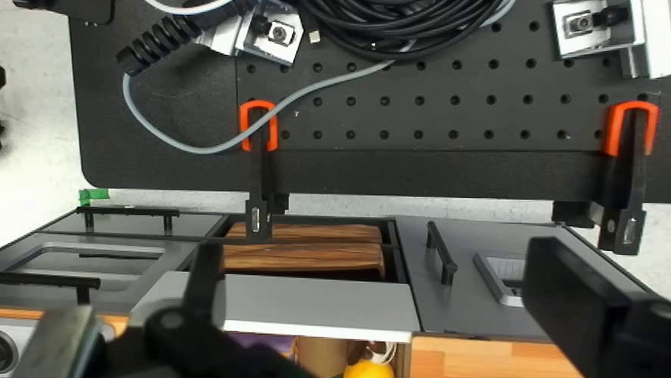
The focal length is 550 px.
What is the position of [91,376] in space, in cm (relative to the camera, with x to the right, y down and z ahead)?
(-4.4, 3.4, 9.7)

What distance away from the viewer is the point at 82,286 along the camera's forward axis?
28.27 inches

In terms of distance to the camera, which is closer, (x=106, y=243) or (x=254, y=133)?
(x=254, y=133)

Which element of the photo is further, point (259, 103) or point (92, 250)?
point (92, 250)

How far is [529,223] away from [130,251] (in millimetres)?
748

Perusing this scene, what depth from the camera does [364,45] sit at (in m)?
0.412

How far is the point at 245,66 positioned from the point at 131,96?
0.328ft

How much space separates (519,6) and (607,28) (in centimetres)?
6.1

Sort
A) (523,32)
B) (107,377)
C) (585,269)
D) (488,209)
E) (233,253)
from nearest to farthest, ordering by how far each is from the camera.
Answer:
(107,377) < (585,269) < (523,32) < (233,253) < (488,209)

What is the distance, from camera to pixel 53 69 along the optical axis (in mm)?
1161

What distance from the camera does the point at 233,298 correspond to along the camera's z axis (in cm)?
71.1

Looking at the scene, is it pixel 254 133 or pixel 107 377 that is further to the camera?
pixel 254 133

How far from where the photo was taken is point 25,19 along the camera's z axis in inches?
44.83

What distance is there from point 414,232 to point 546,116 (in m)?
0.594

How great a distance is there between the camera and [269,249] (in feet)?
3.067

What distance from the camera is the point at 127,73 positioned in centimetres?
41.1

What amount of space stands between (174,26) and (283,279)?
0.452 meters

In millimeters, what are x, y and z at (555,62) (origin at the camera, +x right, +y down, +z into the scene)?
(157, -91, 416)

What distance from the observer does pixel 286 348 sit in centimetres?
67.2

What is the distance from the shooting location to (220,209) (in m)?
1.202

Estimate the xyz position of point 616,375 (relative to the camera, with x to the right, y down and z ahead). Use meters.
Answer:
(0.045, 0.030, 0.092)

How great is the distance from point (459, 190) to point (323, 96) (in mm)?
128

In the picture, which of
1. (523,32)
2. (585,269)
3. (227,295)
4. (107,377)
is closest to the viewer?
(107,377)
